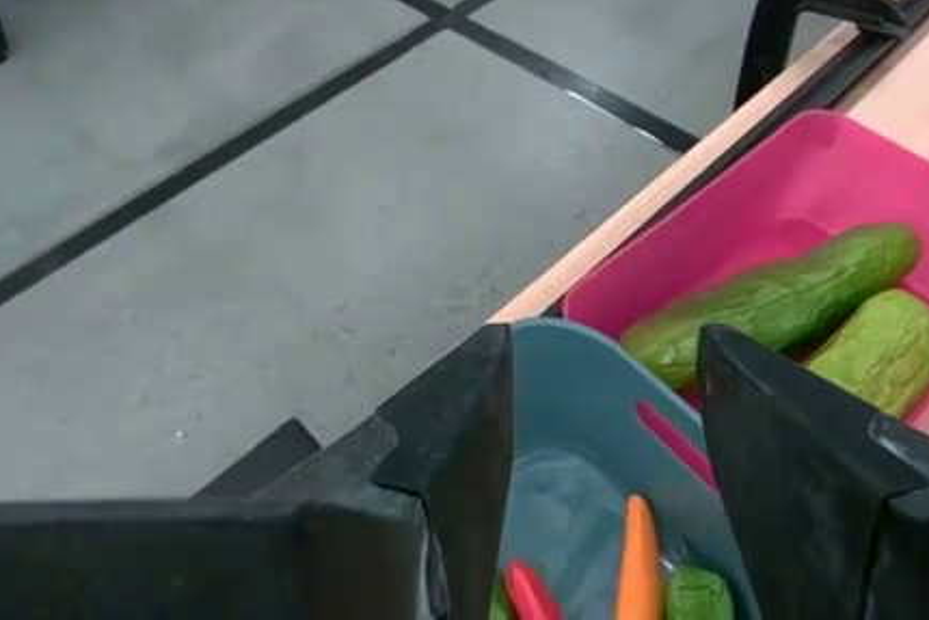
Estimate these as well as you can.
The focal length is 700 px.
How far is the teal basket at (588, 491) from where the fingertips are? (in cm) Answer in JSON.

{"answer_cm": 19.9}

